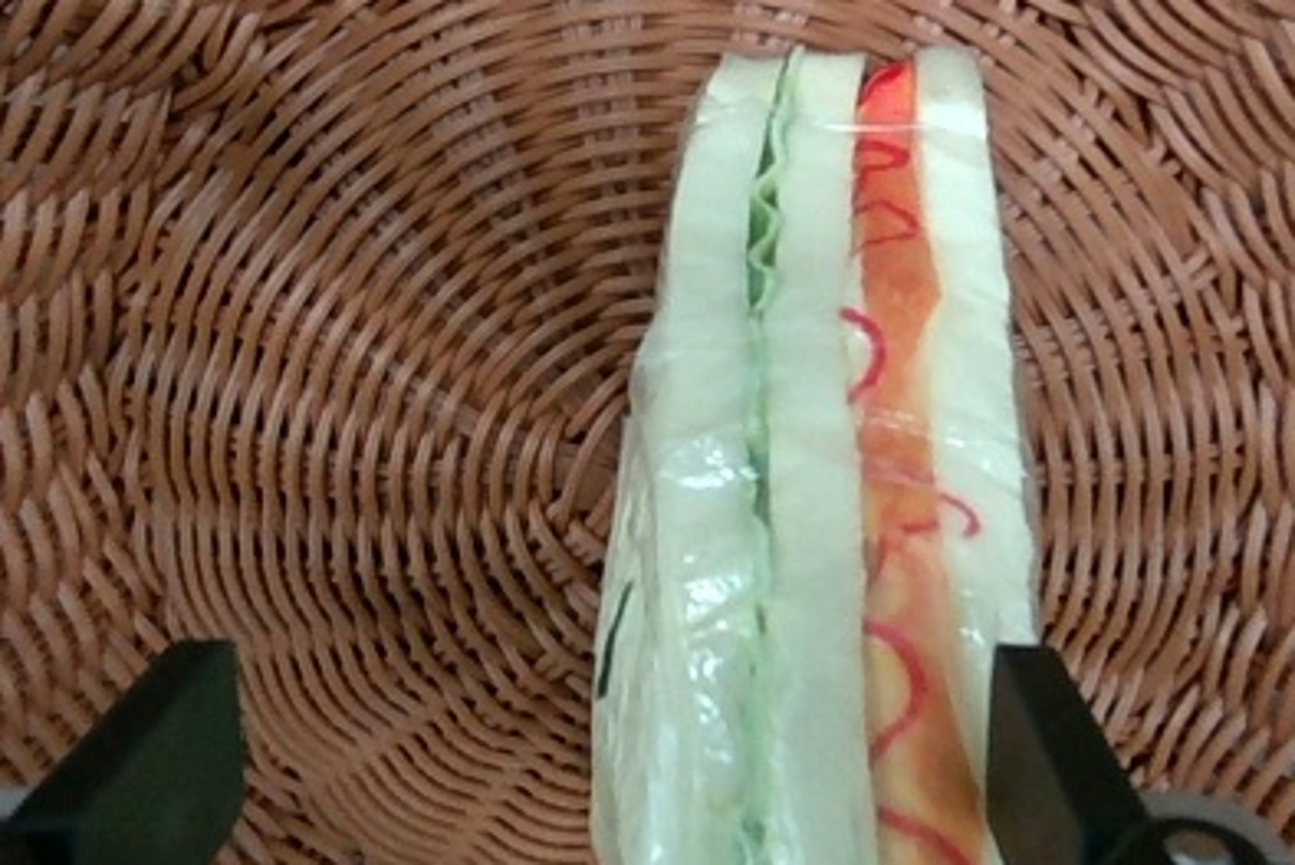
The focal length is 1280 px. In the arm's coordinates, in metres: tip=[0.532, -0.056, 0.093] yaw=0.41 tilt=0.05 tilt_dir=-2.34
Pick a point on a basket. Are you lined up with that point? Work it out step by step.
Basket: pixel (218, 248)
Spot straight below the gripper: (624, 665)
Offset right in the picture ≈ -0.085 m
Offset up in the picture ≈ 0.040 m
Picture right, in the arm's axes = (cos(yaw), sin(yaw)) = (cos(0.41), sin(0.41)) = (0.917, 0.399)
Picture up, in the arm's axes = (-sin(yaw), cos(yaw)) = (-0.399, 0.917)
Move = offset right × picture right + offset up × picture up = -0.085 × (0.917, 0.399) + 0.040 × (-0.399, 0.917) = (-0.094, 0.003) m
New position = tip + move = (0.532, -0.056) + (-0.094, 0.003) = (0.438, -0.053) m
Distance to move = √((-0.094)² + 0.003²) = 0.094 m
Lined up (within 0.02 m)? 0.094 ≥ 0.02, so no
